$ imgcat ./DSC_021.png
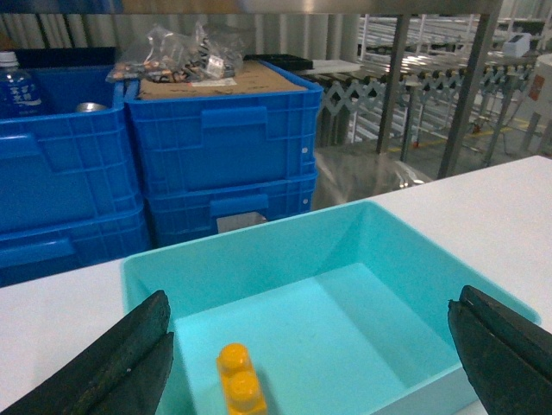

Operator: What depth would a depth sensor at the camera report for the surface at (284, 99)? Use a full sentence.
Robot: The surface at (284, 99) has a depth from the camera of 57.6 cm.
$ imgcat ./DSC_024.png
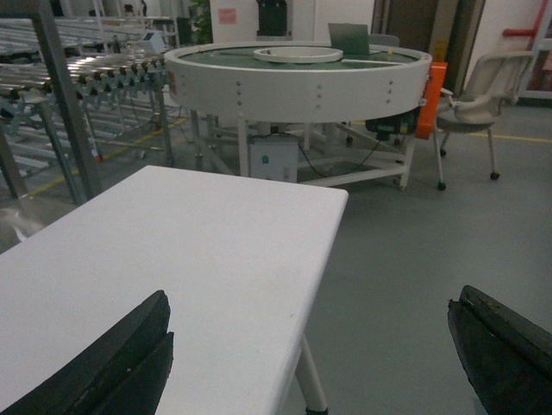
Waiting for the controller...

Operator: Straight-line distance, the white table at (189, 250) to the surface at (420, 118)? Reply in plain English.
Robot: Straight-line distance, the white table at (189, 250) to the surface at (420, 118): 186.5 cm.
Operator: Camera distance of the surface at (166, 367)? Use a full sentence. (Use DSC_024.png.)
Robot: The distance between the lens and the surface at (166, 367) is 9.8 cm.
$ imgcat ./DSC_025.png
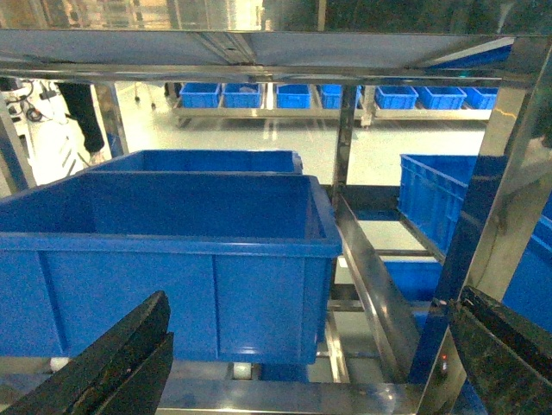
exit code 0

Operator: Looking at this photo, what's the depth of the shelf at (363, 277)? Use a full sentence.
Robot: Seen from the camera, the shelf at (363, 277) lies at a depth of 66.0 cm.
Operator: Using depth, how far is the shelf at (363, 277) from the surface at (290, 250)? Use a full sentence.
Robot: A string stretched from the shelf at (363, 277) to the surface at (290, 250) would measure 35.5 cm.
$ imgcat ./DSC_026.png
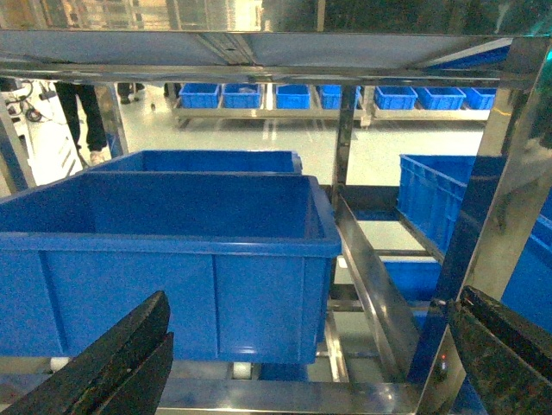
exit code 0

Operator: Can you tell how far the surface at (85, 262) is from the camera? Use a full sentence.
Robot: From where the picture was taken, the surface at (85, 262) is about 37.7 cm away.
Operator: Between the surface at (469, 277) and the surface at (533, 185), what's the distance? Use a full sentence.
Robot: Going straight from the surface at (469, 277) to the surface at (533, 185) covers 8.3 cm.
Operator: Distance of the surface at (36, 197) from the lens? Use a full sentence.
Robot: Seen from the camera, the surface at (36, 197) lies at a depth of 55.5 cm.
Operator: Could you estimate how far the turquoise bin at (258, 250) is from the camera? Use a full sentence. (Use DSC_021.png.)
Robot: The camera is separated from the turquoise bin at (258, 250) by 42.2 cm.
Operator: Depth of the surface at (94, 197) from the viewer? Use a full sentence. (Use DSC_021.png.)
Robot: Along the camera's viewing axis, the surface at (94, 197) is 50.9 cm out.
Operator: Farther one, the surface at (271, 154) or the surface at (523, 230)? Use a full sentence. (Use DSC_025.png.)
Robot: Of the surface at (271, 154) and the surface at (523, 230), the more remote from the camera is the surface at (271, 154).
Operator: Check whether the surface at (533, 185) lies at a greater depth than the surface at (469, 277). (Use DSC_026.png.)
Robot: no
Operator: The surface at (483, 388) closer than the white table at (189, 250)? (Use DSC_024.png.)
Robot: yes
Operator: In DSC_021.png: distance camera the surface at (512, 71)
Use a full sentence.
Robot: From the look of it, the surface at (512, 71) is 215.1 cm from the camera.
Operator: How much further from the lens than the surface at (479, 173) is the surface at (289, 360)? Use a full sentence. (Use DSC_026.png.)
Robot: The extra depth of the surface at (289, 360) over the surface at (479, 173) is 16.8 cm.
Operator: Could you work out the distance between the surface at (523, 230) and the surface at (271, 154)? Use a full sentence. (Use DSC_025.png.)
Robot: The surface at (523, 230) and the surface at (271, 154) are 78.0 cm apart.
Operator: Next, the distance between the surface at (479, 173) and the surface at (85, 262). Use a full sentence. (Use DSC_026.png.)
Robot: The actual distance between the surface at (479, 173) and the surface at (85, 262) is close to 38.8 cm.
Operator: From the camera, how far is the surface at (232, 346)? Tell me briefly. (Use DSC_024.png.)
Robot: The scene depth at the surface at (232, 346) is 39.3 cm.
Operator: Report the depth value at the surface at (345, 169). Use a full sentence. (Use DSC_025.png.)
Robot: From the look of it, the surface at (345, 169) is 101.8 cm from the camera.
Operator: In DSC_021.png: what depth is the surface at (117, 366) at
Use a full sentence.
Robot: From the look of it, the surface at (117, 366) is 7.8 cm from the camera.
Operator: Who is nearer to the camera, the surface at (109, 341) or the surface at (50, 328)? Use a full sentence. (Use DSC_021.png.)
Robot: Of the surface at (109, 341) and the surface at (50, 328), the one in front from the camera's view is the surface at (109, 341).
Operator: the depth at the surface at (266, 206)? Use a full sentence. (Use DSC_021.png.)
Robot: The surface at (266, 206) appears at a camera distance of 64.1 cm.
